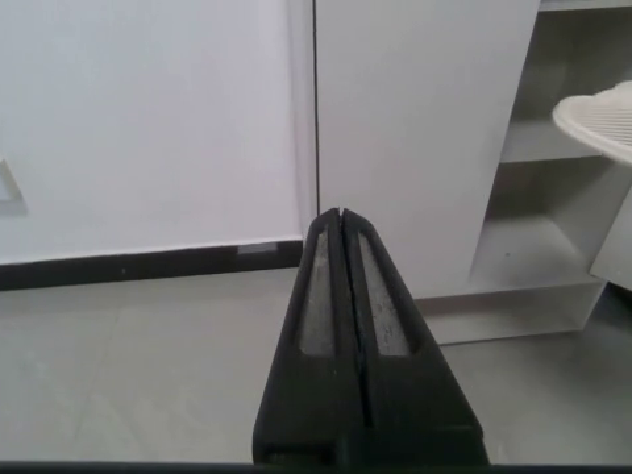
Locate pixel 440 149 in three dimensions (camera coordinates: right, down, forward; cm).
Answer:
(12.8, -9.1, 44.8)

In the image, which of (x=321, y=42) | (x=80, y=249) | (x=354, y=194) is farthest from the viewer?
(x=80, y=249)

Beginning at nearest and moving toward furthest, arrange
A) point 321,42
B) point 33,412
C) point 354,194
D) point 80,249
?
1. point 321,42
2. point 354,194
3. point 33,412
4. point 80,249

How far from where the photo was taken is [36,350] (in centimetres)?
63.5

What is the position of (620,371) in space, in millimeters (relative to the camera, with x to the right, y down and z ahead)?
(456, 203, 641)

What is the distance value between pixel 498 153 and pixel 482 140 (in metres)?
0.027

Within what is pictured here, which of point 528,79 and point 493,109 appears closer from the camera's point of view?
point 493,109

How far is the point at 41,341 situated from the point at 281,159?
1.536 ft

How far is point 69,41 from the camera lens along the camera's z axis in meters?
0.535

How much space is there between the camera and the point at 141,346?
642 mm

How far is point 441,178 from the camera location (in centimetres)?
46.9

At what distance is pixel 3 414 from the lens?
22.20 inches

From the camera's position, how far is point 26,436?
542 millimetres

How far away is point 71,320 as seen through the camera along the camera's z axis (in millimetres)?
673

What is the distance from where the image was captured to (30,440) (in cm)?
54.0

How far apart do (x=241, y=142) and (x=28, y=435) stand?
49.3 cm

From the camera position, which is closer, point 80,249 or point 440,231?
point 440,231

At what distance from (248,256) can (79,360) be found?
0.303m

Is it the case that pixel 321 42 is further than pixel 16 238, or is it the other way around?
pixel 16 238

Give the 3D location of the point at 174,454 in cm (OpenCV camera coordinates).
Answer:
(-18.1, 27.7, 52.9)

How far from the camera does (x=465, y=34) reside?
385mm

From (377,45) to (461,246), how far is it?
0.897ft

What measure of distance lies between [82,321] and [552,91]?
816 millimetres
